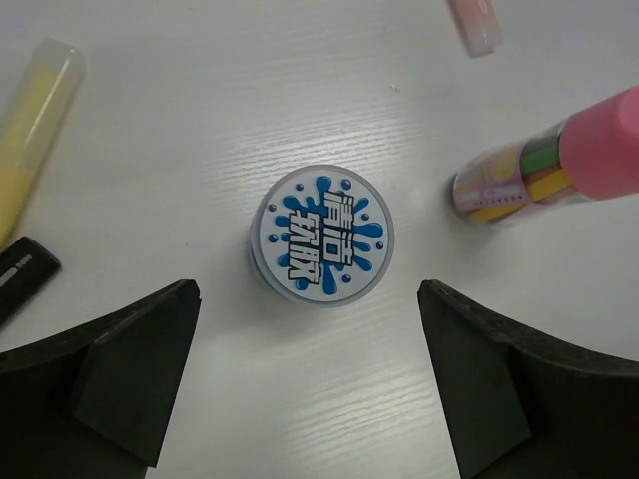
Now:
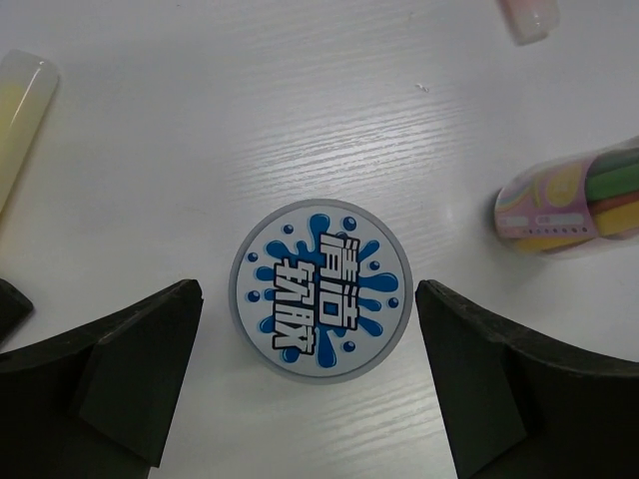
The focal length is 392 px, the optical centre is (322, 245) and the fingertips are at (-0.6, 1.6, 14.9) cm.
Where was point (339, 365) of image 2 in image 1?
[339, 293]
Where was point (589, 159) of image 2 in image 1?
[522, 143]
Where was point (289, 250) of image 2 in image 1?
[300, 203]
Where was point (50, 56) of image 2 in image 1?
[78, 46]
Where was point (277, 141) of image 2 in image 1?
[273, 127]
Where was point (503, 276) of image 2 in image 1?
[462, 246]
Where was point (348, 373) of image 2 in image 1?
[346, 299]
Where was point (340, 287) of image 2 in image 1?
[340, 233]
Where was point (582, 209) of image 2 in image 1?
[518, 181]
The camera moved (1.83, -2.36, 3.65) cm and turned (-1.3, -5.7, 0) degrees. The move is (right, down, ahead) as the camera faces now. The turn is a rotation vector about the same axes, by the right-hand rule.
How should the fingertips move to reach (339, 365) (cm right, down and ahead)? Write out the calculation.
In image 1: (339, 293)
Lens distortion: small
With the camera's turn undone = (339, 293) rotated by (1.3, 5.7, 0) degrees = (378, 284)
Shift in y = 284 - 365 = -81 px
Pixels from centre = 284 - 245 = 39 px
Depth = (focal length · move down - pixels from centre · move ahead) / shift = (392 · (-2.36) - 39 · 3.65) / (-81) = (-925.12 - 142.35) / (-81) = -1067.47 / (-81) = 13.2 cm
Right of the camera = (x - centre x) · depth / focal length = (339 - 322) · 13.2 / 392 = 0.6 cm
Down from the camera = (y - centre y) · depth / focal length = (365 - 245) · 13.2 / 392 = 4.0 cm
From the fingertips = (right, down, depth) - fingertips = (0.6, 4.0, 13.2) - (-0.6, 1.6, 14.9) = (1.2, 2.4, -1.7) cm
Between the fingers? maybe
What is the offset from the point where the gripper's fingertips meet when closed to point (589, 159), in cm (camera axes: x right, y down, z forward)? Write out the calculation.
In image 1: (522, 143)
Lens distortion: small
With the camera's turn undone = (522, 143) rotated by (1.3, 5.7, 0) degrees = (575, 127)
Shift in y = 127 - 159 = -32 px
Pixels from centre = 127 - 245 = -118 px
Depth = (focal length · move down - pixels from centre · move ahead) / shift = (392 · (-2.36) - (-118) · 3.65) / (-32) = (-925.12 - (-430.7)) / (-32) = -494.42 / (-32) = 15.5 cm
Right of the camera = (x - centre x) · depth / focal length = (589 - 322) · 15.5 / 392 = 10.6 cm
Down from the camera = (y - centre y) · depth / focal length = (159 - 245) · 15.5 / 392 = -3.4 cm
From the fingertips = (right, down, depth) - fingertips = (10.6, -3.4, 15.5) - (-0.6, 1.6, 14.9) = (11.2, -5.0, 0.6) cm
Between the fingers? no
